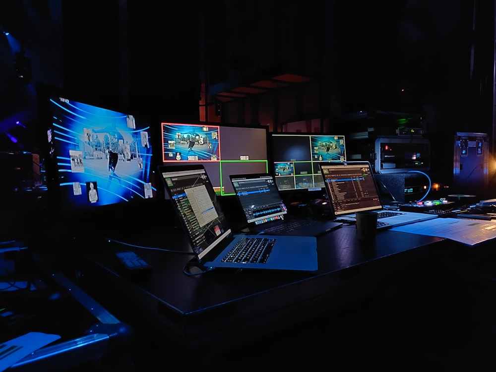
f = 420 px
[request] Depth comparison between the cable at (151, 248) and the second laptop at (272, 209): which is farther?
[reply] second laptop
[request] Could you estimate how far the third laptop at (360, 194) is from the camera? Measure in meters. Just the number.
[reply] 1.658
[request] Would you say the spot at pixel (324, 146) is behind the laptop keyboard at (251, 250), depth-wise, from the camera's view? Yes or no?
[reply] Yes.
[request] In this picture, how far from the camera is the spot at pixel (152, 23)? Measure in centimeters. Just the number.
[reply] 168.5
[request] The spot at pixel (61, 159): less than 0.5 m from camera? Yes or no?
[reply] No.
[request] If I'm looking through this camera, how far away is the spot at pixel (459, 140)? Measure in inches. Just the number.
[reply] 88.5
